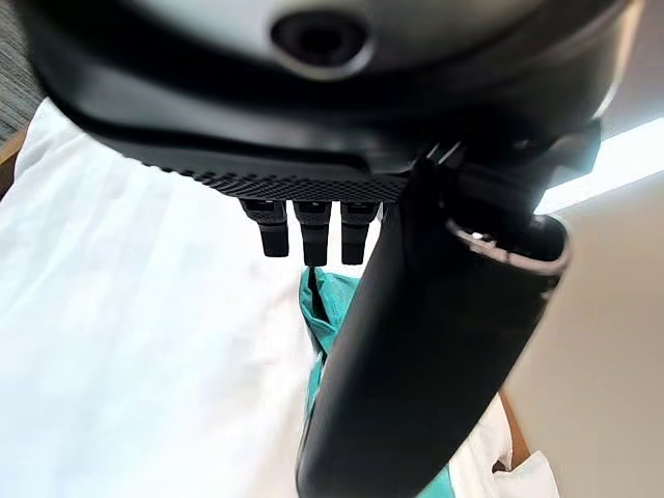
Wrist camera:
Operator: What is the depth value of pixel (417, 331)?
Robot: 6.1 cm
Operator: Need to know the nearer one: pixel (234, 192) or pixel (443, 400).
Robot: pixel (443, 400)
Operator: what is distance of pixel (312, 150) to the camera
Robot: 6.0 cm
